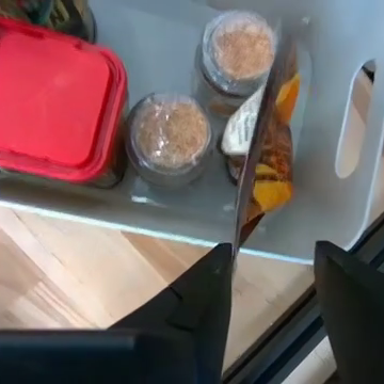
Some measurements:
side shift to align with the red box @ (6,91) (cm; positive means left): +8.4
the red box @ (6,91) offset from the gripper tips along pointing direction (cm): 1.4
